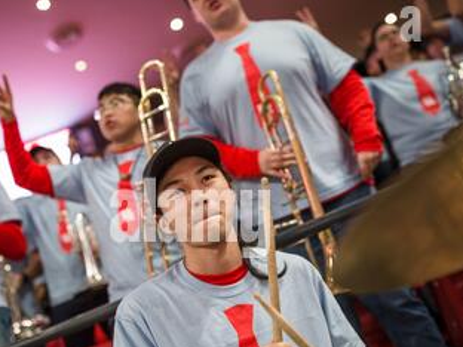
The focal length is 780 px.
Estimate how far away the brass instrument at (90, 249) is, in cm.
254.4
